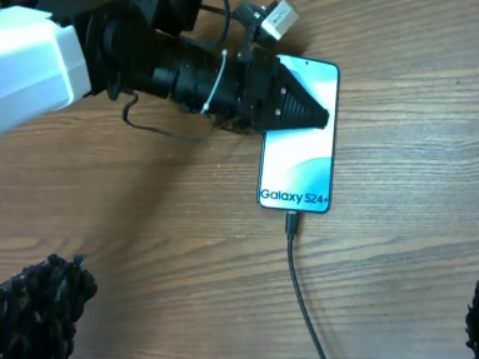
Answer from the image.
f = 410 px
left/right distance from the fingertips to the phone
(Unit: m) That's 0.011 m to the right.
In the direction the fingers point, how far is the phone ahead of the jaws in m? Around 0.294 m to go.
